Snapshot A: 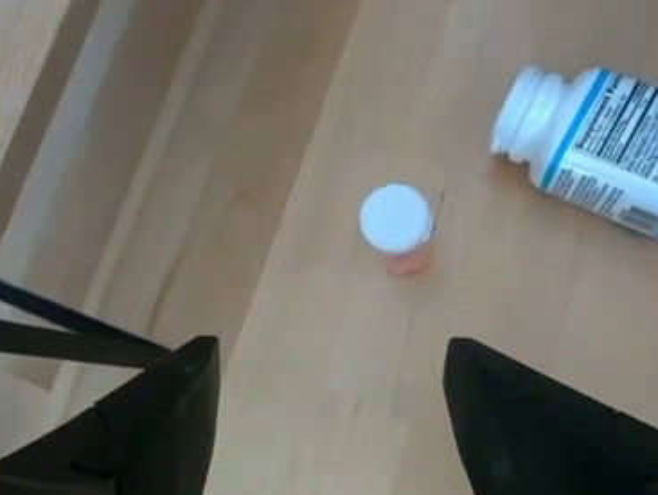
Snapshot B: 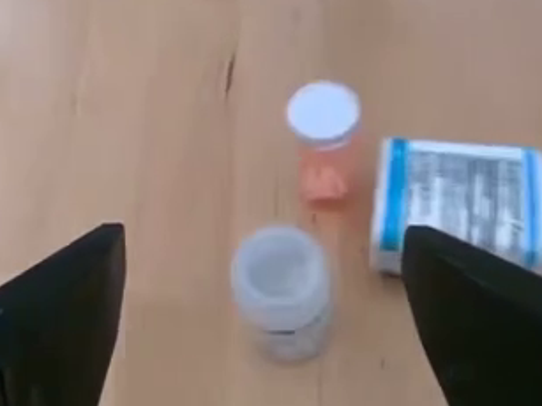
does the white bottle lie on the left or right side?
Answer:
Right
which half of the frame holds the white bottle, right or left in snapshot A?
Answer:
Right
